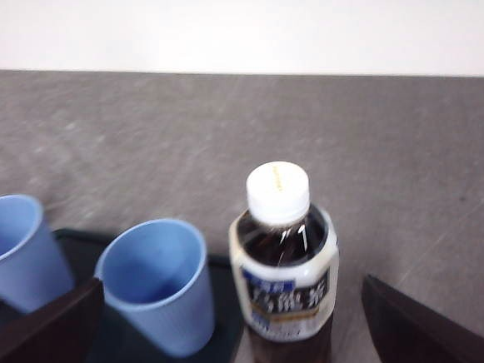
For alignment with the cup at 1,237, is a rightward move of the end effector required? no
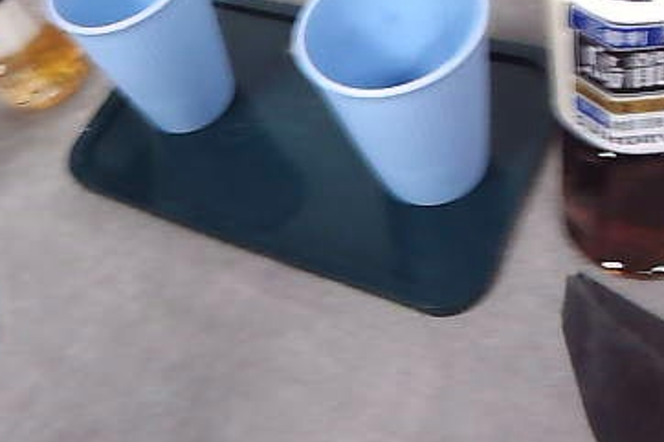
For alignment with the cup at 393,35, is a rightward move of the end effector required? yes
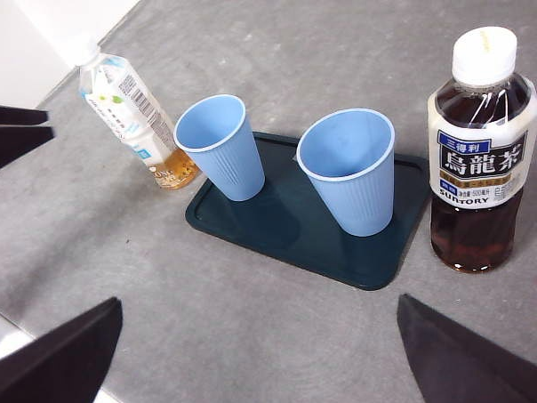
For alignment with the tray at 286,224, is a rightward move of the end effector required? yes
